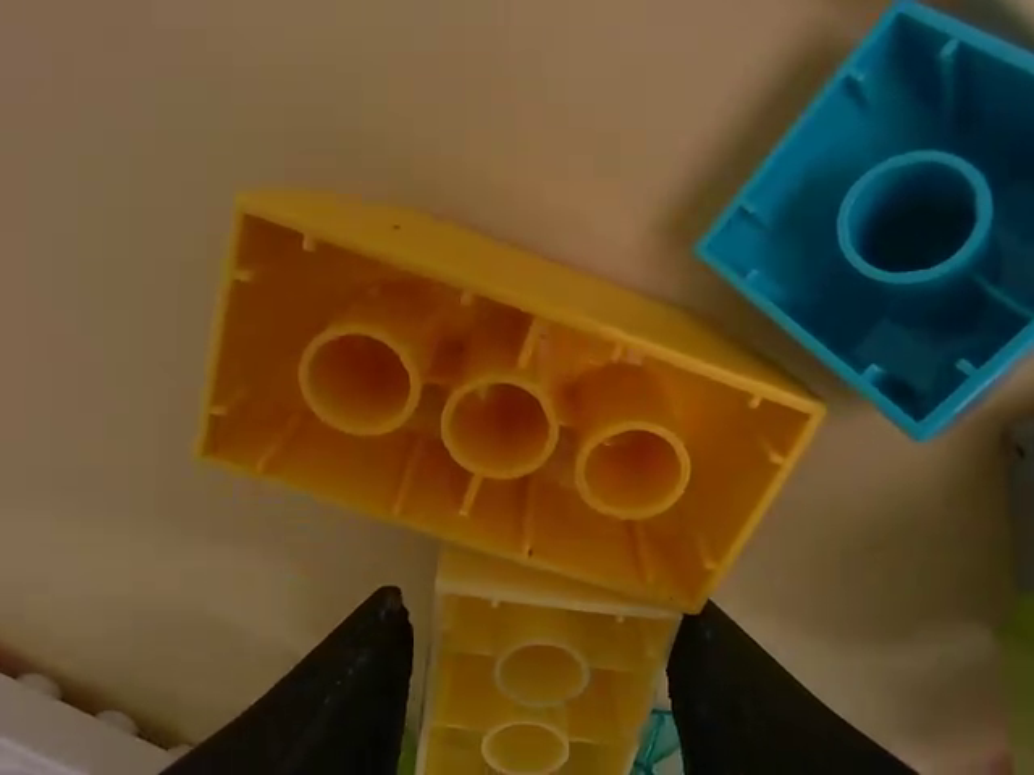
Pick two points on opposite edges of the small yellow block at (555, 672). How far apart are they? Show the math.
True size ≈ 3.1 cm
Edge pixels: (432, 662), (654, 681)
Size in the image = sqrt((654 - 432)^2 + (681 - 662)^2) = 223 px
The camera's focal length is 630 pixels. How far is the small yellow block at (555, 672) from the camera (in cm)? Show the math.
Distance from the camera = focal length * true size / size in the image = 630 * 3.1 / 223 = 8.8 cm
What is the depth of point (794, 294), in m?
0.074
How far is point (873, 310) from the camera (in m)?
0.072
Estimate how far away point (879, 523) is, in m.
0.102
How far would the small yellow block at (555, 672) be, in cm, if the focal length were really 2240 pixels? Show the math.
Distance from the camera = focal length * true size / size in the image = 2240 * 3.1 / 223 = 31.1 cm
